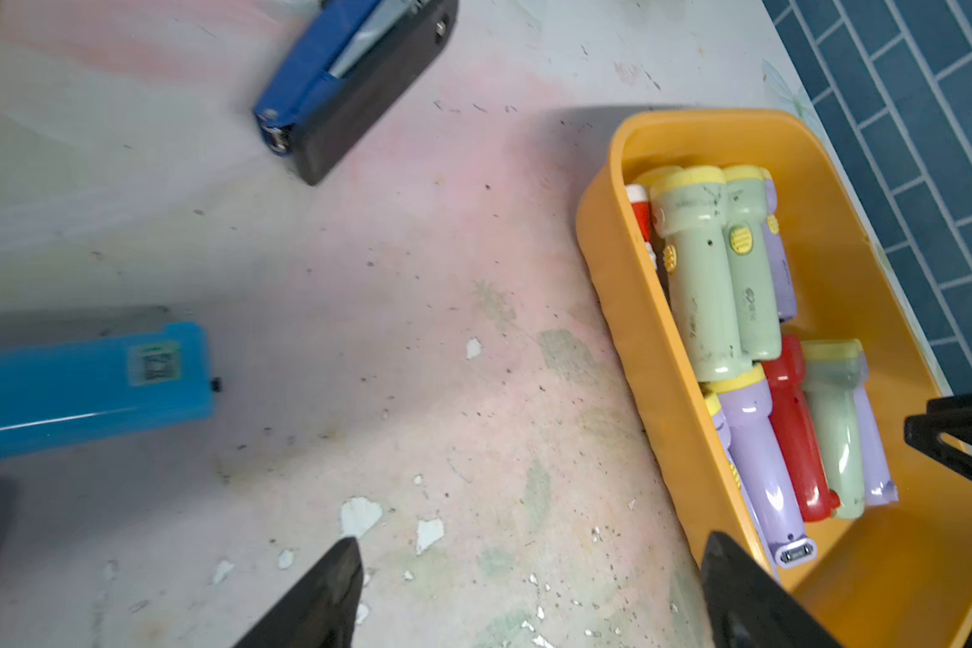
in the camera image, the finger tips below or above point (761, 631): above
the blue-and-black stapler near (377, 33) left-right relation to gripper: left
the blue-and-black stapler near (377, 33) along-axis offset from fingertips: 22.2 cm
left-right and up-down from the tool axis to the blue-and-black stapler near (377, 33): 9.0 cm left; 10.8 cm up
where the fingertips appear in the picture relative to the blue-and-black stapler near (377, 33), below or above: below
